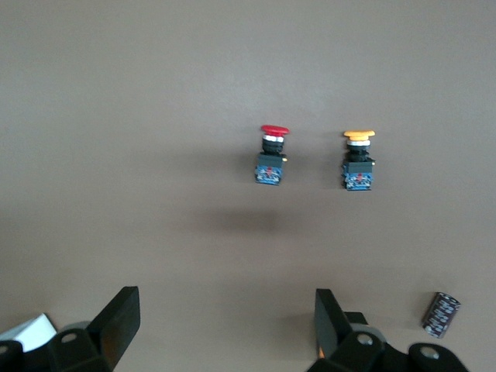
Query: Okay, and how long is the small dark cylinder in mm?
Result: roughly 68 mm
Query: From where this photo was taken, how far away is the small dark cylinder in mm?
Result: roughly 447 mm
